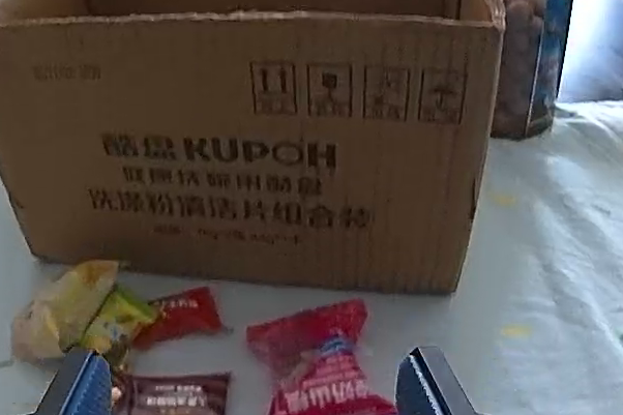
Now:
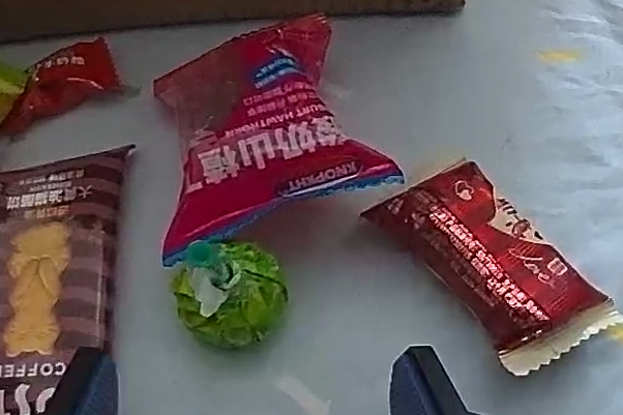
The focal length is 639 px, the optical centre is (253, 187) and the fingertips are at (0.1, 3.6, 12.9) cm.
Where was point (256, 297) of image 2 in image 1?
out of view
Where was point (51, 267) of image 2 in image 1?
out of view
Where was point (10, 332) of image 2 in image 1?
out of view
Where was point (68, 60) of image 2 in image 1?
[186, 303]
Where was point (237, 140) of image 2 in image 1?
[309, 388]
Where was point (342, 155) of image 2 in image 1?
[369, 403]
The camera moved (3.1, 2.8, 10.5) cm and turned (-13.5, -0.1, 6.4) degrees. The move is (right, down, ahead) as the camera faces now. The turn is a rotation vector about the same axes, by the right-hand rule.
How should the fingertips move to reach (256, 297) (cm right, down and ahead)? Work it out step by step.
Same point in image 1: out of view, so can't triangulate
Estimated depth: about 13.3 cm
Right of the camera = (x - centre x) * depth / focal length = (256 - 253) * 13.3 / 639 = 0.1 cm
Down from the camera = (y - centre y) * depth / focal length = (297 - 187) * 13.3 / 639 = 2.3 cm
Offset = (right, down, depth) - fingertips = (0.1, 2.3, 13.3) - (0.1, 3.6, 12.9) = (0.0, -1.3, 0.4) cm
Between the fingers? maybe
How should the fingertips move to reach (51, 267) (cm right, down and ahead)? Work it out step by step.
Same point in image 1: out of view, so can't triangulate
Estimated depth: about 15.7 cm
Right of the camera: about -5.2 cm
Down from the camera: about 2.0 cm
Offset = (right, down, depth) - fingertips = (-5.2, 2.0, 15.7) - (0.1, 3.6, 12.9) = (-5.3, -1.6, 2.8) cm
Between the fingers? no
